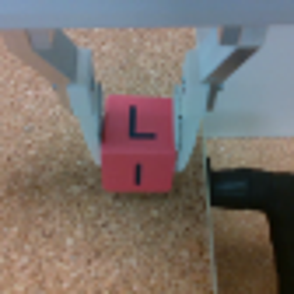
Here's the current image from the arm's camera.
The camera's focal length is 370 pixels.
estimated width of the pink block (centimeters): 3.4
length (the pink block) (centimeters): 4.8
